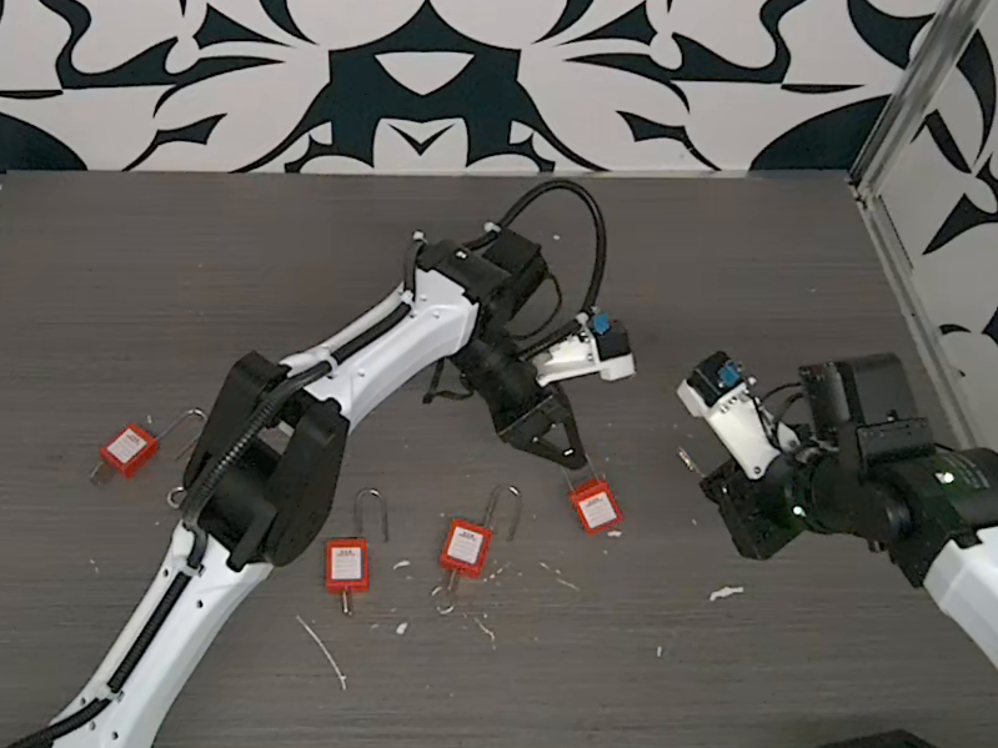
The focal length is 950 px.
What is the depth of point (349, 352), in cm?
67.2
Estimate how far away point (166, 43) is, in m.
1.133
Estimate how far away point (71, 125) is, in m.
1.229
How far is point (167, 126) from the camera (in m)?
1.217
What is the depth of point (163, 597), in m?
0.647
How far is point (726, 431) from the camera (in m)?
0.733
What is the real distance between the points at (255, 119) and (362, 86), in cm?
14.8
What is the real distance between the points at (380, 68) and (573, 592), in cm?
64.7
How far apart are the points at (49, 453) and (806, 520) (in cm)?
71.4
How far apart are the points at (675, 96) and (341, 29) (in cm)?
43.5
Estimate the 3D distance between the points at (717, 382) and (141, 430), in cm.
57.8
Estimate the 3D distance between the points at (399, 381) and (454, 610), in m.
0.285
